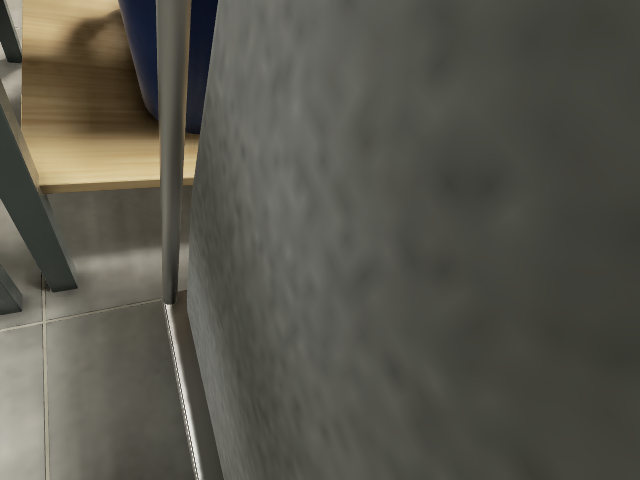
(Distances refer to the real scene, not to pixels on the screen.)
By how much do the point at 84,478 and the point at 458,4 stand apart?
2.363 feet

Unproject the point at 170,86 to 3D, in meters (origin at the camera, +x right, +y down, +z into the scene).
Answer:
(-0.114, -0.117, 0.273)

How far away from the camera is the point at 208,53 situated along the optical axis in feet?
1.61

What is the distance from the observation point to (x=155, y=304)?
0.71m

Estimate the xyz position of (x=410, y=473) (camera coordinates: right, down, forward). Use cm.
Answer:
(2.5, 6.5, 10.0)

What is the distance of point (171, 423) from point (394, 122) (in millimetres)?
677

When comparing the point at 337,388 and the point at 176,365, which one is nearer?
the point at 337,388

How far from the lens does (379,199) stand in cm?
9.8

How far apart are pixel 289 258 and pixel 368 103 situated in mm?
77

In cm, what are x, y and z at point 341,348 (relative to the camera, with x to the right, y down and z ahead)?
(0.7, 3.8, 12.5)

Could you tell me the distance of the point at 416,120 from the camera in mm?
83

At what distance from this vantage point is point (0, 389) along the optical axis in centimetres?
56.0

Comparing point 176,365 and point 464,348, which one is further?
point 176,365

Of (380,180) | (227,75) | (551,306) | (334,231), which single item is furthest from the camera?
(227,75)

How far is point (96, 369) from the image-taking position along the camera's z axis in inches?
24.26

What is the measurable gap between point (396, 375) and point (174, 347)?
0.52 meters

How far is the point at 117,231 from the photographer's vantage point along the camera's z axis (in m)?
0.77

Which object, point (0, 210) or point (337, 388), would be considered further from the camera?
point (0, 210)

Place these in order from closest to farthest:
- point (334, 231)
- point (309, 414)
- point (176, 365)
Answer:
point (334, 231), point (309, 414), point (176, 365)

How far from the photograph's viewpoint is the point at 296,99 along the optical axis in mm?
132

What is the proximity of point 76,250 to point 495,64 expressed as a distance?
836 mm

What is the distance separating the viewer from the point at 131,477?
55.2 centimetres

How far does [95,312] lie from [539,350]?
2.511 feet
